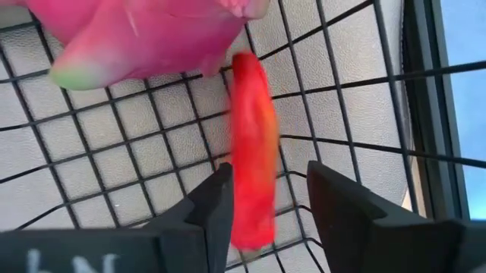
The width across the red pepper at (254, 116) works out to 2.8 cm.
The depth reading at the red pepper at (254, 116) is 14.1 cm.
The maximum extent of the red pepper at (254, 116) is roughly 12.2 cm.
